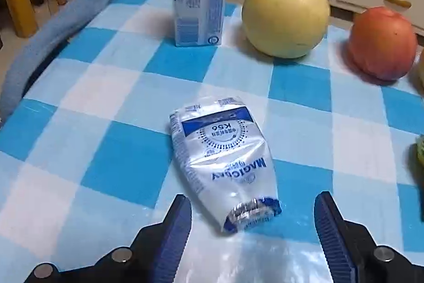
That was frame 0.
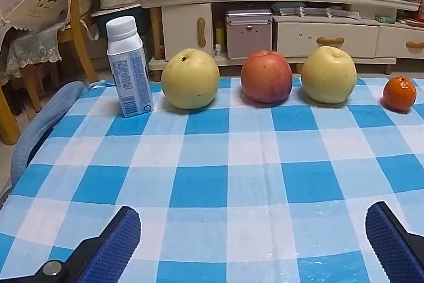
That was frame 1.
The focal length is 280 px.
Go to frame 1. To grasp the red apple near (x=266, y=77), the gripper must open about 2.8 inches.
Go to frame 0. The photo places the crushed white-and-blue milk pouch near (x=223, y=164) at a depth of 6.4 inches.
